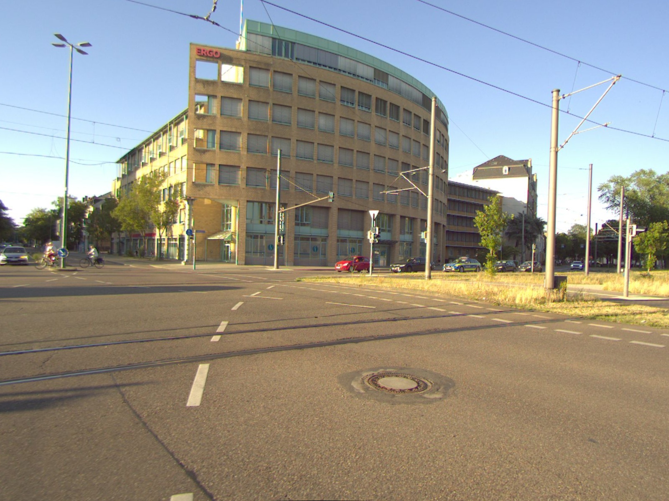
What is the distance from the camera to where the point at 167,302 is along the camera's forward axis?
10.4 metres

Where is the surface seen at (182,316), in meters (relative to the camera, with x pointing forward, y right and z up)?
(8.38, -3.13, -1.31)

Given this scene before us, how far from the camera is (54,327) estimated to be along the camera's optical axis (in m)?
6.84

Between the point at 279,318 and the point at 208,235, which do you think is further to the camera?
the point at 208,235

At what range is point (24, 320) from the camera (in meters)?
7.36

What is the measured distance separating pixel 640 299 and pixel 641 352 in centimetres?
1111

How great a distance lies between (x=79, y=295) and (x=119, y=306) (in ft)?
9.49

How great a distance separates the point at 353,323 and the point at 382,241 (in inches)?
1865

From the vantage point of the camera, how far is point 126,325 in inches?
292

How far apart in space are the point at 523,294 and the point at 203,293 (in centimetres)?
1055

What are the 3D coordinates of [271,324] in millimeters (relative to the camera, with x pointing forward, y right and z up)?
(8270, -1276, -1427)

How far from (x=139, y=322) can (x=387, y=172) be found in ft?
162

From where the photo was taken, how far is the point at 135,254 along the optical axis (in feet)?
195

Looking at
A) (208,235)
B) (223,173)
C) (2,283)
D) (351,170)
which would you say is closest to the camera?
(2,283)

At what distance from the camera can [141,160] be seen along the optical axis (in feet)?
243

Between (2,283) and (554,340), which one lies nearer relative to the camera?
(554,340)

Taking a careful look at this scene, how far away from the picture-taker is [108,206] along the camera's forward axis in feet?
228

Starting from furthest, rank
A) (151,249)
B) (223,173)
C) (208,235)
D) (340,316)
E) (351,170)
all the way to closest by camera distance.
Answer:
1. (151,249)
2. (208,235)
3. (351,170)
4. (223,173)
5. (340,316)

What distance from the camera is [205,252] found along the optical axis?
53805 millimetres

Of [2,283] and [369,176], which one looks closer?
[2,283]

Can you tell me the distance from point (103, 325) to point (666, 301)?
18.1 metres

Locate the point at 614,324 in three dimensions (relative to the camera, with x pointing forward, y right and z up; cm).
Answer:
(954, 639, -162)

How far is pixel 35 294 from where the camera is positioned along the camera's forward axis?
11.4m
